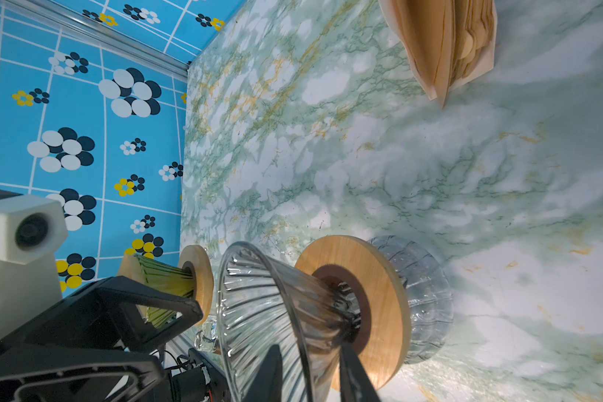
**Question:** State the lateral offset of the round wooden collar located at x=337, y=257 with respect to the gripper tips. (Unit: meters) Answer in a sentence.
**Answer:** The left/right gap between the gripper fingers and the round wooden collar located at x=337, y=257 measures 0.022 m to the right.

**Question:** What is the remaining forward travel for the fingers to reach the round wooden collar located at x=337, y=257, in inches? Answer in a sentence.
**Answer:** Along where the gripper points, the separation between its tips and the round wooden collar located at x=337, y=257 is 3.2 in.

